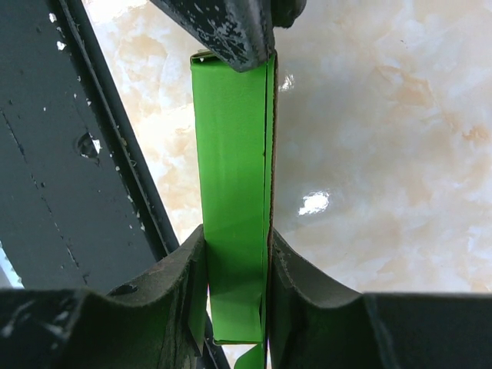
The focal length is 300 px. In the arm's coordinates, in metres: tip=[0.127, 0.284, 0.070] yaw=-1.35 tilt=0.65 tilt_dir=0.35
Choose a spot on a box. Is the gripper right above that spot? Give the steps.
Box: pixel (230, 192)
Where the gripper would land: (238, 227)
Gap right in the image ≈ 0.001 m
Gap up in the image ≈ 0.026 m
Image right, in the arm's axes = (cos(yaw), sin(yaw)) = (cos(-1.35), sin(-1.35)) = (0.219, -0.976)
Image up, in the arm's axes = (-sin(yaw), cos(yaw)) = (0.976, 0.219)
Move = gap right × image right + gap up × image up = 0.001 × (0.219, -0.976) + 0.026 × (0.976, 0.219) = (0.026, 0.005) m
Target = tip + move = (0.127, 0.284) + (0.026, 0.005) = (0.153, 0.289) m
Length of the move = √(0.026² + 0.005²) = 0.026 m
Lined up (within 0.02 m)? 0.026 ≥ 0.02, so no
